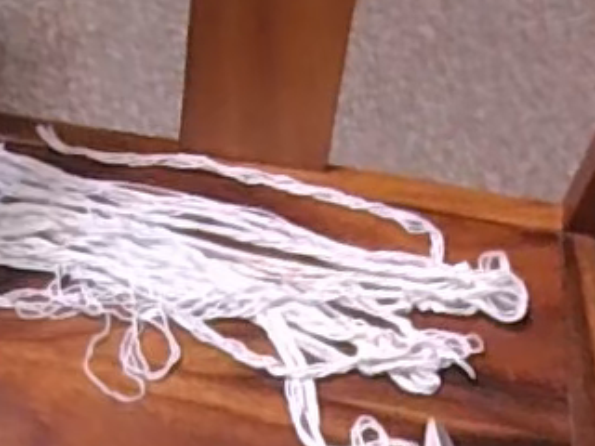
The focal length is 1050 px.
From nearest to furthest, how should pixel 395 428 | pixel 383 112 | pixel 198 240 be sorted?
1. pixel 395 428
2. pixel 198 240
3. pixel 383 112

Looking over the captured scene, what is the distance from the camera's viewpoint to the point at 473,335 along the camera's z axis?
0.718 m

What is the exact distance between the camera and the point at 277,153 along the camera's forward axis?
79.3 centimetres

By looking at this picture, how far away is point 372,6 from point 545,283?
969mm

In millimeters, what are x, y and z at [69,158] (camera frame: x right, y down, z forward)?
(-170, -48, 773)

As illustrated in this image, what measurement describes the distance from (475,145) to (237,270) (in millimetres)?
800

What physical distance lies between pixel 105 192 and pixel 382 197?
0.675 feet

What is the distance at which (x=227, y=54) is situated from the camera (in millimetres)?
752

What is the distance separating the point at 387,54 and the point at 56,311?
38.66 inches

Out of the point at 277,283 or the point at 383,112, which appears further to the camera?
the point at 383,112

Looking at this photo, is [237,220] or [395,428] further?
[237,220]

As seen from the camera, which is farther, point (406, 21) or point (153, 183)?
point (406, 21)

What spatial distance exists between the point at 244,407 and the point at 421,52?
1008 millimetres

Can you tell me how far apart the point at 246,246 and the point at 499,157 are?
30.70 inches

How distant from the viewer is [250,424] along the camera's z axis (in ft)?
2.194

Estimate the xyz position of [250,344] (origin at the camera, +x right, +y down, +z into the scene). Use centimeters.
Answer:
(-3.2, 8.0, 70.0)

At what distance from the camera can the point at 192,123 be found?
2.575 feet

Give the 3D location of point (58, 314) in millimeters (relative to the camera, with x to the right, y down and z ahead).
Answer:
(-161, 62, 702)

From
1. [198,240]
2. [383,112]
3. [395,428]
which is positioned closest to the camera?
[395,428]

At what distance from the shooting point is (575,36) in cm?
160.4

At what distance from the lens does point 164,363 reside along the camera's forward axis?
684 mm

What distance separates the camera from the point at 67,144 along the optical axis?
787 millimetres

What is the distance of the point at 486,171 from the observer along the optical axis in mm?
1438
